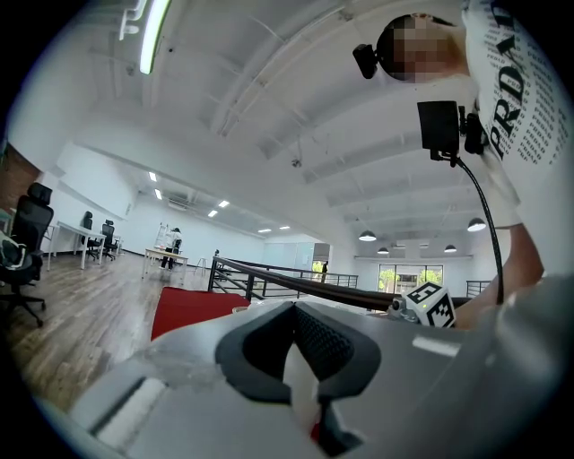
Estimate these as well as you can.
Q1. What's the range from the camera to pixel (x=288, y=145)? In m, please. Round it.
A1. Close to 2.35 m.

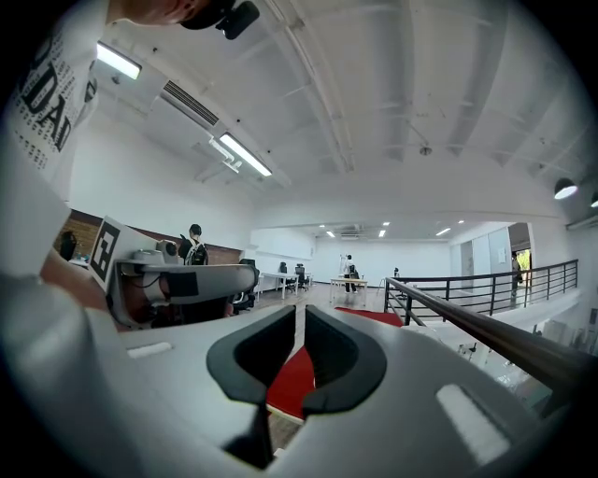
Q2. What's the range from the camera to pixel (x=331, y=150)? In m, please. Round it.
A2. Close to 2.31 m.

